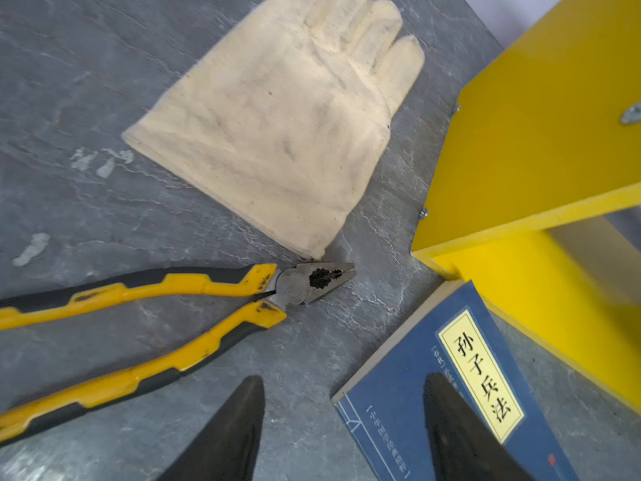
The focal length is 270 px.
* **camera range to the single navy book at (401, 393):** 0.18 m
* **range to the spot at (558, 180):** 0.12 m
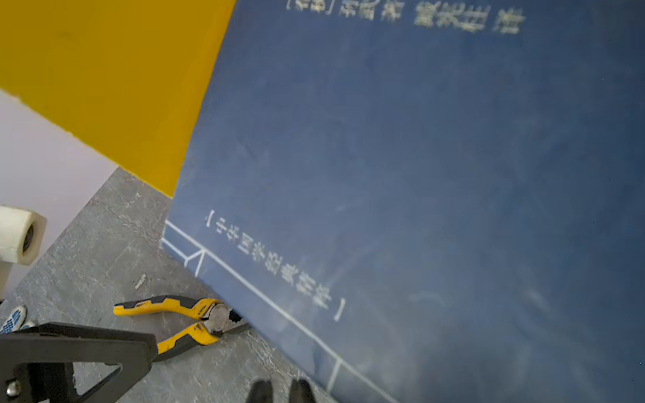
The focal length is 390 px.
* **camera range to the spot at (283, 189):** 0.10 m
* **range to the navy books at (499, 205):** 0.07 m
